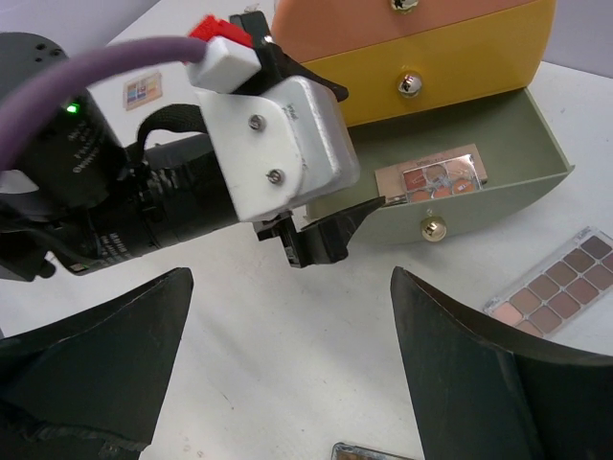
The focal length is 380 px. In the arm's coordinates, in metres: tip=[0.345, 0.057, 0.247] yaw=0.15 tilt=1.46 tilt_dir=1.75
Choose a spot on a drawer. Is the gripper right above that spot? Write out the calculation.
Drawer: pixel (482, 57)
Where the gripper would land: (361, 387)
Gap right in the image ≈ 0.134 m
Gap up in the image ≈ 0.223 m
Image right, in the arm's axes = (cos(yaw), sin(yaw)) = (cos(0.15), sin(0.15)) = (0.989, 0.149)
Image up, in the arm's axes = (-sin(yaw), cos(yaw)) = (-0.149, 0.989)
Move = gap right × image right + gap up × image up = 0.134 × (0.989, 0.149) + 0.223 × (-0.149, 0.989) = (0.099, 0.241) m
Goal = tip + move = (0.345, 0.057) + (0.099, 0.241) = (0.444, 0.298) m
Length of the move = √(0.099² + 0.241²) = 0.261 m
Lined up (within 0.02 m)? 0.261 ≥ 0.02, so no
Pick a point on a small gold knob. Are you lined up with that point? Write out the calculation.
Small gold knob: pixel (433, 225)
Where the gripper would land: (361, 387)
Gap right in the image ≈ 0.079 m
Gap up in the image ≈ 0.117 m
Image right, in the arm's axes = (cos(yaw), sin(yaw)) = (cos(0.15), sin(0.15)) = (0.989, 0.149)
Image up, in the arm's axes = (-sin(yaw), cos(yaw)) = (-0.149, 0.989)
Move = gap right × image right + gap up × image up = 0.079 × (0.989, 0.149) + 0.117 × (-0.149, 0.989) = (0.061, 0.127) m
Goal = tip + move = (0.345, 0.057) + (0.061, 0.127) = (0.406, 0.184) m
Length of the move = √(0.061² + 0.127²) = 0.141 m
Lined up (within 0.02 m)? 0.141 ≥ 0.02, so no
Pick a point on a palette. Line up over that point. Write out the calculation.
Palette: pixel (573, 278)
Where the gripper would land: (361, 387)
Gap right in the image ≈ 0.197 m
Gap up in the image ≈ 0.081 m
Image right, in the arm's axes = (cos(yaw), sin(yaw)) = (cos(0.15), sin(0.15)) = (0.989, 0.149)
Image up, in the arm's axes = (-sin(yaw), cos(yaw)) = (-0.149, 0.989)
Move = gap right × image right + gap up × image up = 0.197 × (0.989, 0.149) + 0.081 × (-0.149, 0.989) = (0.183, 0.109) m
Goal = tip + move = (0.345, 0.057) + (0.183, 0.109) = (0.528, 0.166) m
Length of the move = √(0.183² + 0.109²) = 0.213 m
Lined up already (within 0.02 m)? 0.213 ≥ 0.02, so no
